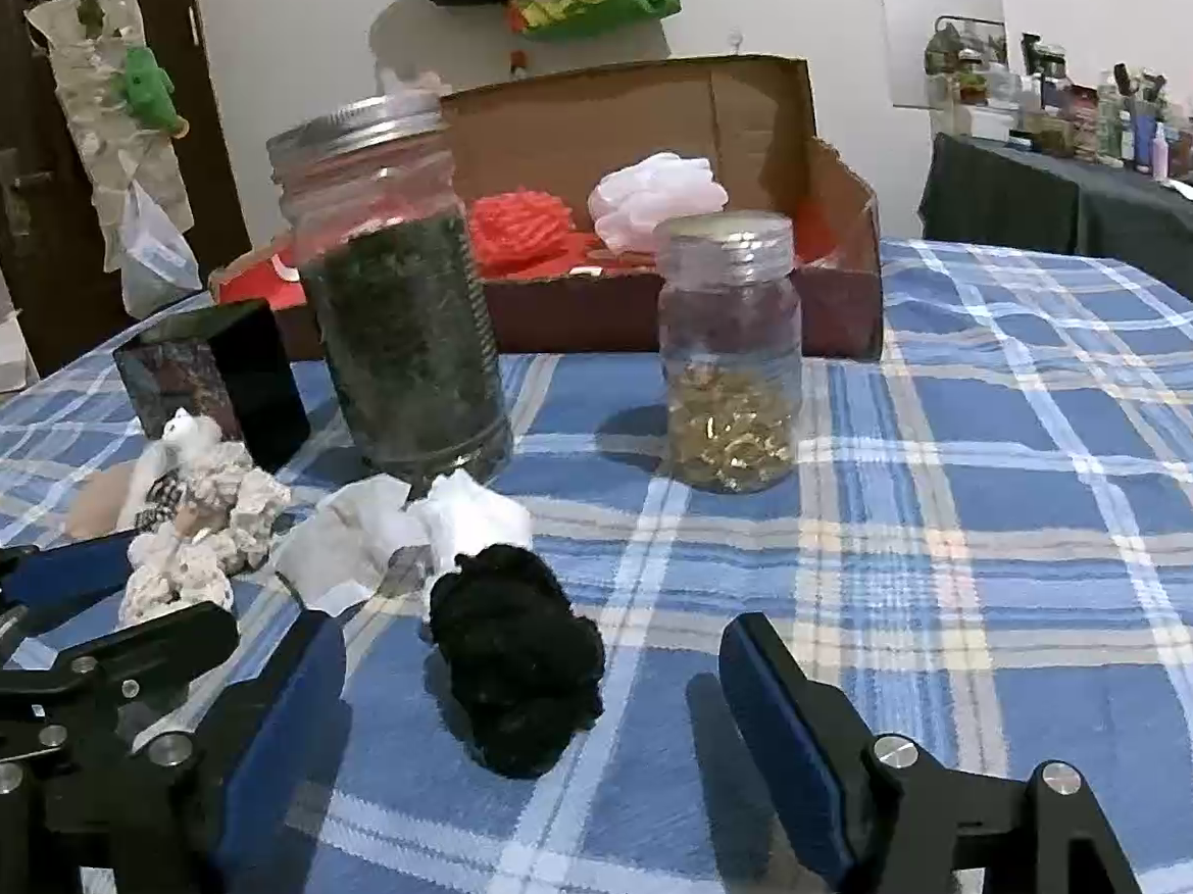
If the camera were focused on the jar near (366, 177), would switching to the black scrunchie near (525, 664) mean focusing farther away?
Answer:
No
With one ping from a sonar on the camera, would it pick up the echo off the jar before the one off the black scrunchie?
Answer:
No
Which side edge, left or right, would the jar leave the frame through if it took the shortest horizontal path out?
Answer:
Left
